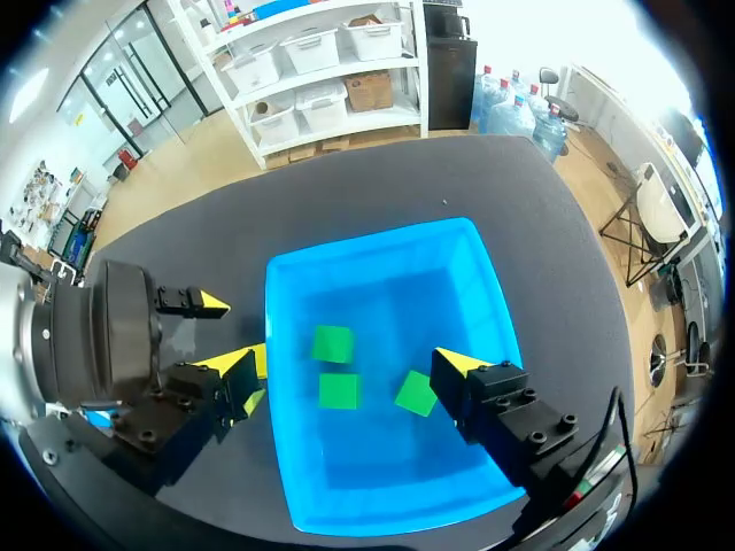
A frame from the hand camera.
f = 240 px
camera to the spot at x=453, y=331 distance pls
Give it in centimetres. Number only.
20.1
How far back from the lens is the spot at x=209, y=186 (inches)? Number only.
63.4
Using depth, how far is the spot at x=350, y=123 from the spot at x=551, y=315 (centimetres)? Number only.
147.0
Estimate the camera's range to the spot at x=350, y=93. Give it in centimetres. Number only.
119.4
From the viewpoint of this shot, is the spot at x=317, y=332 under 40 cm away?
yep
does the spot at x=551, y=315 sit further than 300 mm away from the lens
nope
